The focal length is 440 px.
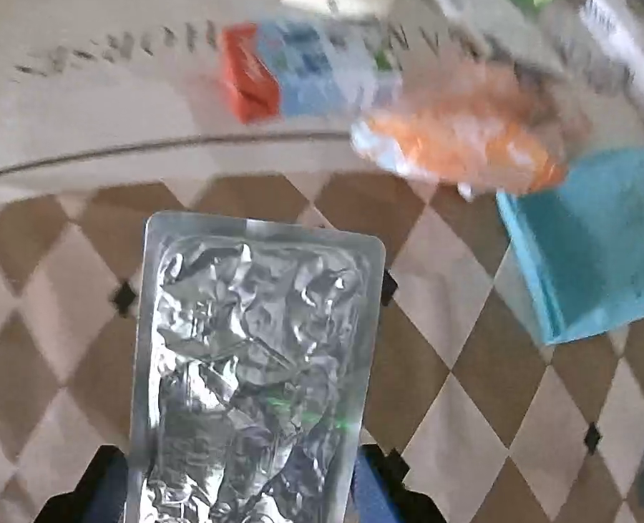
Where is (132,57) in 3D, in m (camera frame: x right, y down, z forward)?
(-0.118, -0.143, 0.253)

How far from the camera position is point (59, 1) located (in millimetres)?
272

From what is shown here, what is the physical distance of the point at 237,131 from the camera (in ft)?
0.79

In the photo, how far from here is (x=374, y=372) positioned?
20.8cm

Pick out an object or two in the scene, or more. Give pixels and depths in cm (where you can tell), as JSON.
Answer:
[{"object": "orange bag", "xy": [463, 137]}, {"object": "silver foil blister pack", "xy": [252, 402]}, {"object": "orange-and-blue carton", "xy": [291, 66], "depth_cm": 23.5}]

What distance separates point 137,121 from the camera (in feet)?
0.77

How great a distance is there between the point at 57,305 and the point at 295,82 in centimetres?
17.8

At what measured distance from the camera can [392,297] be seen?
22.1 cm

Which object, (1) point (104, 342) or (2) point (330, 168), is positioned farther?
(2) point (330, 168)

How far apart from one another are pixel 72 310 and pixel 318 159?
0.508ft

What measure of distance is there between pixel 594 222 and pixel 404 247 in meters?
0.14

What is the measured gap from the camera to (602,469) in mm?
209

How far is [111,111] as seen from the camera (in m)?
0.24

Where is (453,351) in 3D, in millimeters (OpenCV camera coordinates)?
(69, 44, 217)

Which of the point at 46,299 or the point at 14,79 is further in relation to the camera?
the point at 14,79

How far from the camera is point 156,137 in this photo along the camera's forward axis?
234 millimetres

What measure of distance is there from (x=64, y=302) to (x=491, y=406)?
0.23 metres

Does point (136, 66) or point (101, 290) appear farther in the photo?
point (136, 66)
